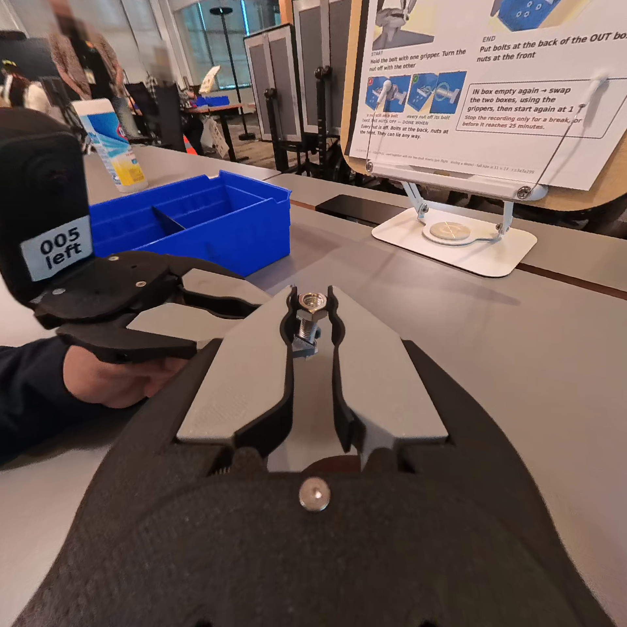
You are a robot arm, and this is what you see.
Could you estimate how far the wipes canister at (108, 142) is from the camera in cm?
70.4 cm
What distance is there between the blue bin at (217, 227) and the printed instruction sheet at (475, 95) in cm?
31.7 cm
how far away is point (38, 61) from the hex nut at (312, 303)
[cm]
700.6 cm
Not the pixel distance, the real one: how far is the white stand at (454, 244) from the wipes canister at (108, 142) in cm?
89.5 cm
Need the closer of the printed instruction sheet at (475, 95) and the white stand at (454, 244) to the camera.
the printed instruction sheet
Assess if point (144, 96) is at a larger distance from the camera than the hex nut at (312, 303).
yep
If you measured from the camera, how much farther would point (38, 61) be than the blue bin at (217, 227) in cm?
376.3 cm
